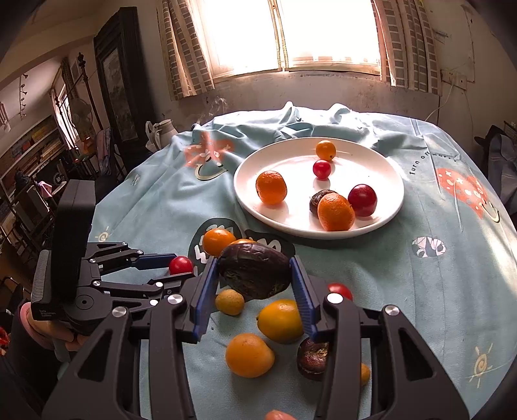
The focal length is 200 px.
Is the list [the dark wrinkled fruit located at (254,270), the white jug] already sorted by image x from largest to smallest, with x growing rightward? yes
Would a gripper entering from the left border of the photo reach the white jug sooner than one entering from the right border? yes
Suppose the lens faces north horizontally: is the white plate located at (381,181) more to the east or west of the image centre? east
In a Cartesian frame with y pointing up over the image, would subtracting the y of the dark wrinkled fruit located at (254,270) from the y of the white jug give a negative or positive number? positive
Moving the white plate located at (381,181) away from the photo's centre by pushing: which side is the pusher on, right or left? left
